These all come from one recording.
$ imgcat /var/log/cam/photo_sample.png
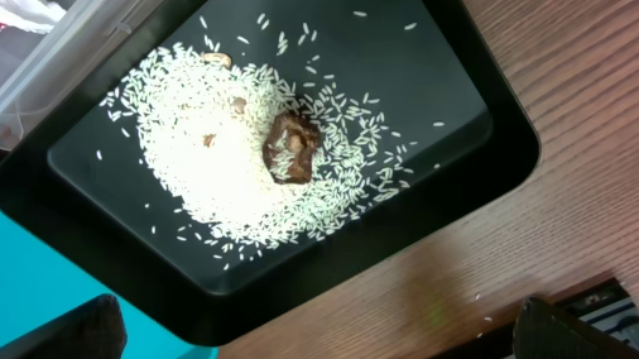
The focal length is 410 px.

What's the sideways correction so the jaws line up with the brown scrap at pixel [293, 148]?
It comes to 1.4 cm left.
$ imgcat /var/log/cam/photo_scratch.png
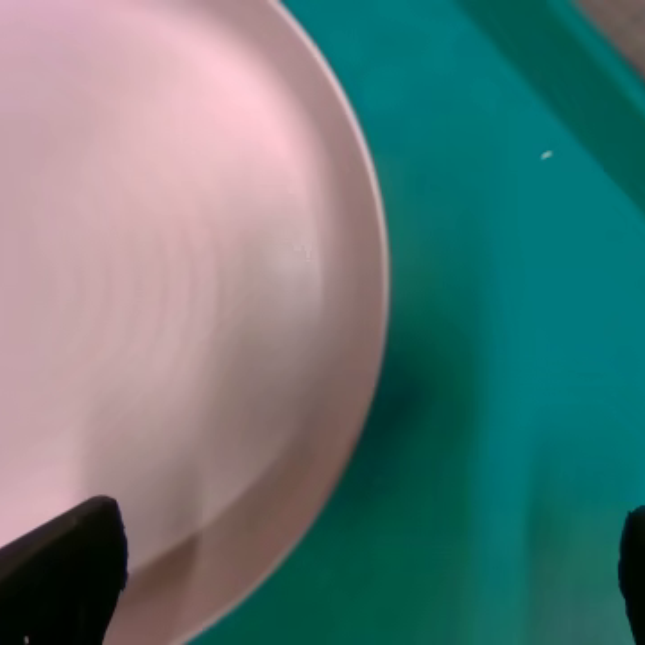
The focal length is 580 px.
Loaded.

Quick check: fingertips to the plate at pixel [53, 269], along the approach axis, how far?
Around 6.9 cm to go.
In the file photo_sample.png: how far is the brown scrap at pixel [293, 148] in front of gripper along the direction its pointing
Close to 14.6 cm.
